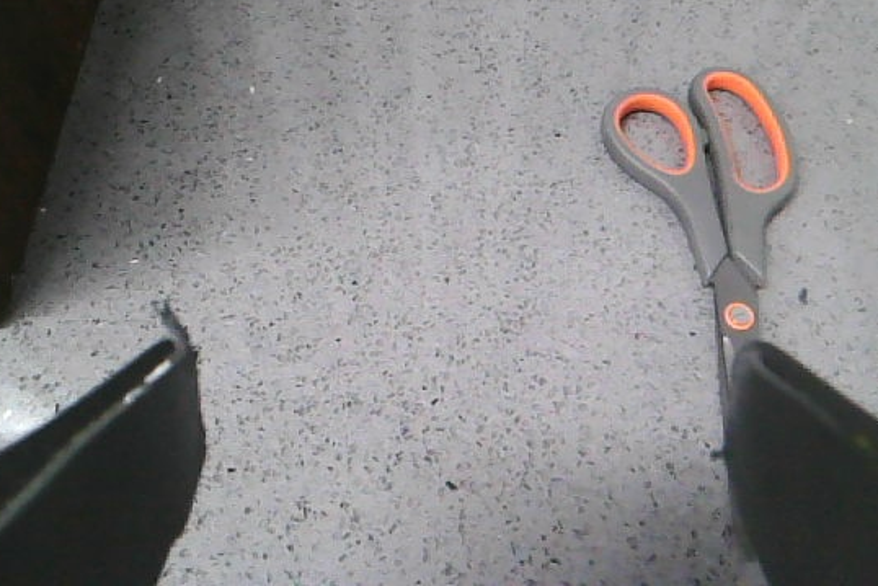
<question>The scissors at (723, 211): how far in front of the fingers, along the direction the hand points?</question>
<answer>That'd be 19 cm.</answer>
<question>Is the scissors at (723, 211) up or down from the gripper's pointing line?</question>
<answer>Move the gripper down.</answer>
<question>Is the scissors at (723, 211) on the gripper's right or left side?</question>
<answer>Right, no doubt.</answer>
